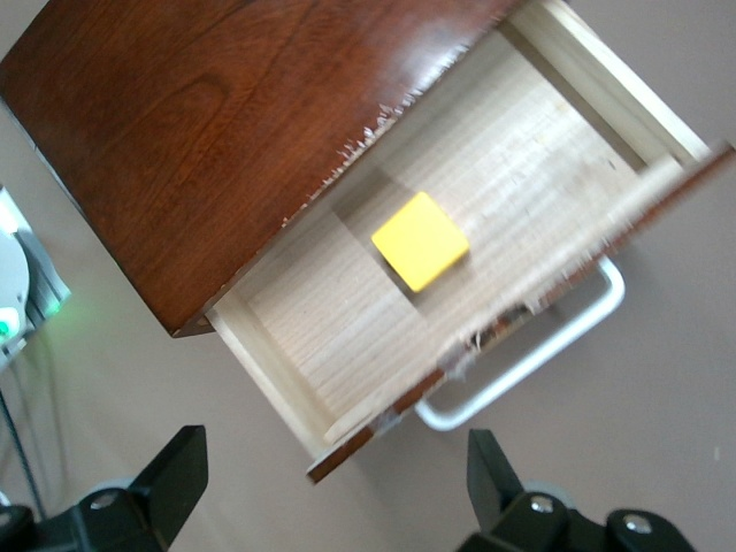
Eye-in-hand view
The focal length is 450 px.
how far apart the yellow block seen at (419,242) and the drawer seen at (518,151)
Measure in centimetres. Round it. Around 11 centimeters.
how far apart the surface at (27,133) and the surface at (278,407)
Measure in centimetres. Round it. Around 28 centimeters.
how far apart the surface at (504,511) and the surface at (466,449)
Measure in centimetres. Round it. Around 37 centimeters.
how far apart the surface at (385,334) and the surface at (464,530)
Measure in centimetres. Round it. Around 25 centimeters.
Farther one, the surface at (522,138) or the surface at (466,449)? Farther: the surface at (466,449)
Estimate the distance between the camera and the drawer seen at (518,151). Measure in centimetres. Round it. It's about 33 centimeters away.
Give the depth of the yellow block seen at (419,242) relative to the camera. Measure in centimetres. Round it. About 30 centimeters from the camera.
